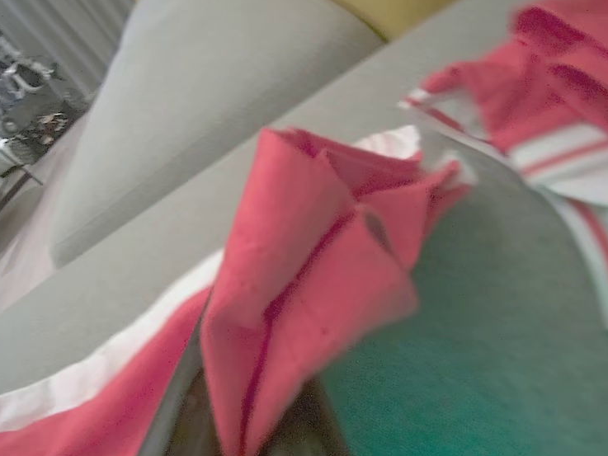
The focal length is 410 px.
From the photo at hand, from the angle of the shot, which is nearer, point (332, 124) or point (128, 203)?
point (332, 124)

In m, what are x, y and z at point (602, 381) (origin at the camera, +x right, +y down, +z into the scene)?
(0.080, 0.042, 0.118)

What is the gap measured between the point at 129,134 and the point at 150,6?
1304 mm

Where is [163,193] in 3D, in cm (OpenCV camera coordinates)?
(-18.5, -4.6, 52.0)

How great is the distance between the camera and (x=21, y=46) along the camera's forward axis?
3.027m

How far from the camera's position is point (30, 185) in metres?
2.422

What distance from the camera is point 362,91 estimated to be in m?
0.286

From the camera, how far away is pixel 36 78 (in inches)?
110.66

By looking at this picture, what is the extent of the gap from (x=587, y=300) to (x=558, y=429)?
4.0 cm

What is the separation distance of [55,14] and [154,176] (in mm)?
3426

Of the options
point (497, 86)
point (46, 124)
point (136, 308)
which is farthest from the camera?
point (46, 124)

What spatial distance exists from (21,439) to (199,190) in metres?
0.209

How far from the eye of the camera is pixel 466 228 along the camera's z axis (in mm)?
168

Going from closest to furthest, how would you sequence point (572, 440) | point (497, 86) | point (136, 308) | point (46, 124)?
point (572, 440)
point (497, 86)
point (136, 308)
point (46, 124)

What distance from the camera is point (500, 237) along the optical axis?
15.8 cm

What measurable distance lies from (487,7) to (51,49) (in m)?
3.799

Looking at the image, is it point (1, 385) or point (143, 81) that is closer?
point (1, 385)

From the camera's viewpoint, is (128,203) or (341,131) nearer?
(341,131)

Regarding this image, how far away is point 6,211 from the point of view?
2350 millimetres

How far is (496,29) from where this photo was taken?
25.5 centimetres

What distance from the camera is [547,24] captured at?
15.9 centimetres

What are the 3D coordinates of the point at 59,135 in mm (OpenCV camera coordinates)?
(-1840, -707, 2872)

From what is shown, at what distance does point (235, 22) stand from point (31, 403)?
62.6 centimetres
